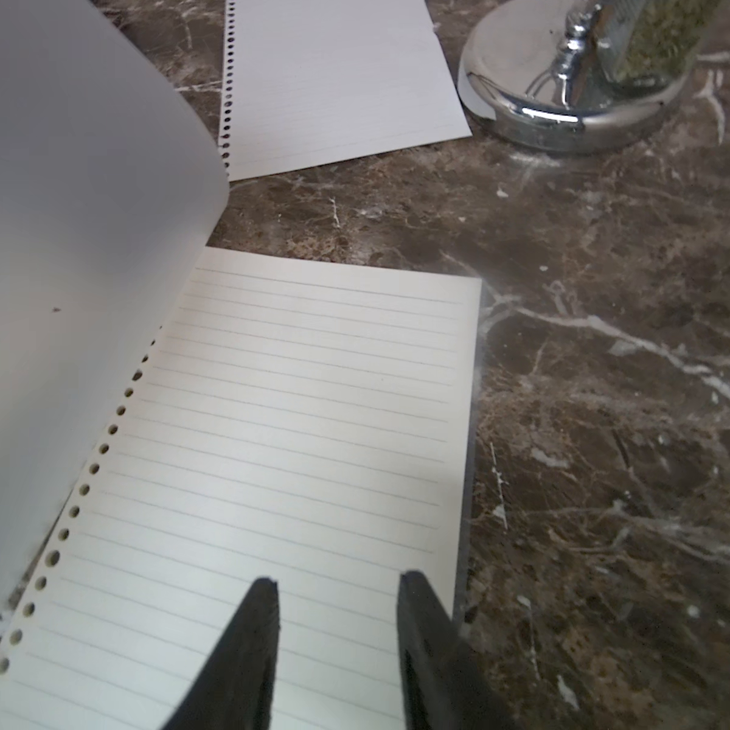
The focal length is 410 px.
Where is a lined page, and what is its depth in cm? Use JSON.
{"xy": [338, 87], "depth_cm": 31.4}
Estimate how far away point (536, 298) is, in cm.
21.8
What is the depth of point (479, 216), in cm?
24.6
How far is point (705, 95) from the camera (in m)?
0.269
